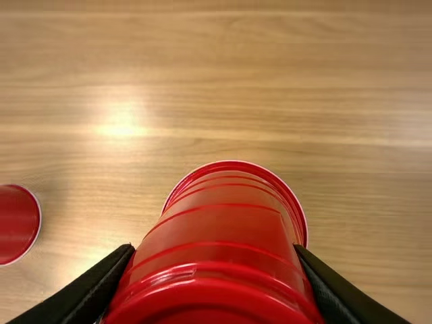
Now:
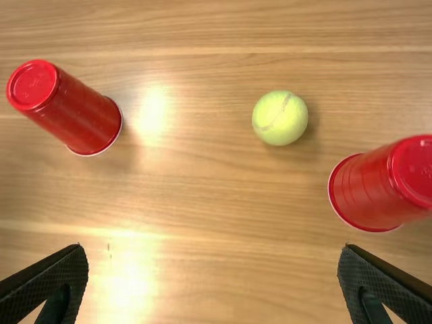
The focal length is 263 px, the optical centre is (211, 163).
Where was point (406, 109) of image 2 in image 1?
[372, 220]
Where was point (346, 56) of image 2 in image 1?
[307, 148]
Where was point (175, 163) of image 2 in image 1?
hidden
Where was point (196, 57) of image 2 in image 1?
[132, 140]
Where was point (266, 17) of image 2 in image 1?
[217, 91]
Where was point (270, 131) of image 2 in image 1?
hidden
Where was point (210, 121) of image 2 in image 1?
[147, 226]
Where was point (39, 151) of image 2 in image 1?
out of view
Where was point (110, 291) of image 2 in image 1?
out of view
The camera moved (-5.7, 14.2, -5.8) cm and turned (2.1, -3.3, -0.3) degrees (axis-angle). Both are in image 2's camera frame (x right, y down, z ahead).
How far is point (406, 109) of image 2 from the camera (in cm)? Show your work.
In image 1: (372, 220)
Lens distortion: small
Without the rotation = (372, 220) rotated by (-2.1, 3.3, 0.3) degrees = (395, 234)
Disparity in y = 234 - 109 = 125 px
Pixels from centre = 234 - 163 = 71 px
Depth = (focal length × move down - pixels from centre × move ahead) / disparity = (263 × 14.2 - 71 × (-5.8)) / 125 = (3734.6 - (-411.8)) / 125 = 4146.4 / 125 = 33.2 cm
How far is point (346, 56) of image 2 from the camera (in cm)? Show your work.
In image 1: (307, 148)
Lens distortion: small
Without the rotation = (307, 148) rotated by (-2.1, 3.3, 0.3) degrees = (324, 158)
Disparity in y = 158 - 56 = 102 px
Pixels from centre = 158 - 163 = -5 px
Depth = (focal length × move down - pixels from centre × move ahead) / disparity = (263 × 14.2 - (-5) × (-5.8)) / 102 = (3734.6 - 29) / 102 = 3705.6 / 102 = 36.3 cm
